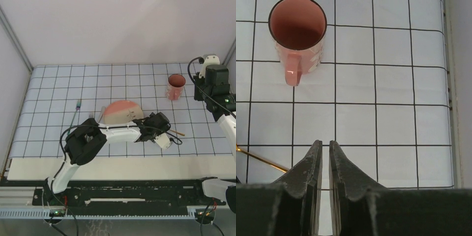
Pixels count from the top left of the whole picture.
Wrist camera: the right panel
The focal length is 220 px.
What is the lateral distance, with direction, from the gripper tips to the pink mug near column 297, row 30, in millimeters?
From here, 53 millimeters left.
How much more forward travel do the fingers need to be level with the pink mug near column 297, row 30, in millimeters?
Approximately 284 millimeters.
